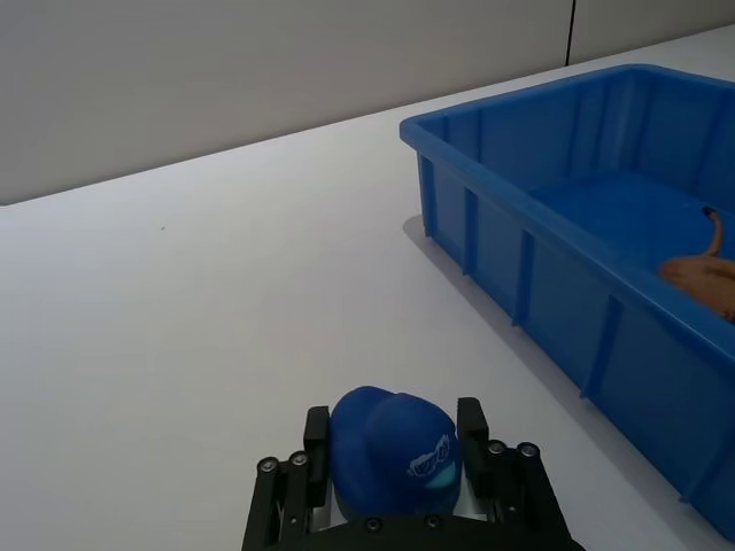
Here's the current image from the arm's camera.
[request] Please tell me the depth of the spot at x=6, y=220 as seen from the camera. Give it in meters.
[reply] 0.344
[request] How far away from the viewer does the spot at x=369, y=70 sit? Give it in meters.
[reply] 0.464
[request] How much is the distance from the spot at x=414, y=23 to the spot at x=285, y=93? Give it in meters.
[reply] 0.151
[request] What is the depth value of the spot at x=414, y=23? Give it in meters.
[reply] 0.458
